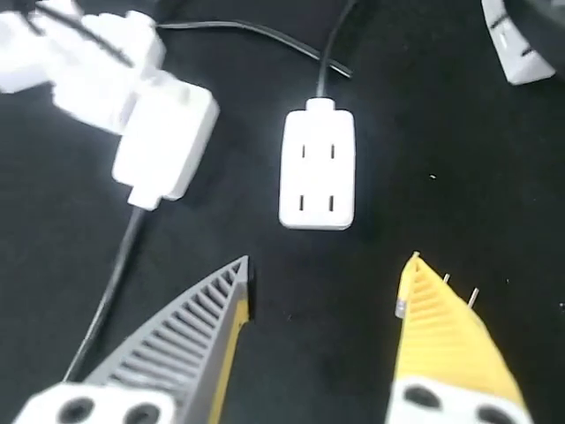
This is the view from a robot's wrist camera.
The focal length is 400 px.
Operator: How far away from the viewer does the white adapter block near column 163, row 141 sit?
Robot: 0.167 metres
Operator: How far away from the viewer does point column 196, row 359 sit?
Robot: 0.087 metres
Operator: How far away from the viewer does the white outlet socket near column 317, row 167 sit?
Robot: 0.163 metres
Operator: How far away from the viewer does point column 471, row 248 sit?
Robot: 0.173 metres
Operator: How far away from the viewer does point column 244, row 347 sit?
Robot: 0.171 metres
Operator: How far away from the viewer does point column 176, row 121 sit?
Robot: 0.166 metres
